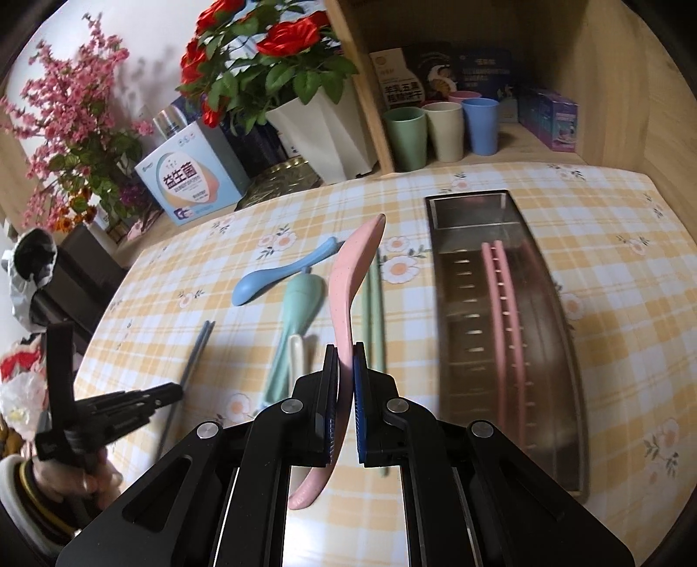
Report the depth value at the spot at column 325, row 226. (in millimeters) Around 356 mm
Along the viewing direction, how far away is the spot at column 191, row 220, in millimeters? Around 654 mm
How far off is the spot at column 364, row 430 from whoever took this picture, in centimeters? Around 7.2 cm
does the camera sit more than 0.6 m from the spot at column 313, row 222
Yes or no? No
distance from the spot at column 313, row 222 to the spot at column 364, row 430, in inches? Around 13.1 in
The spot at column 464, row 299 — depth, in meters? Around 0.221 m
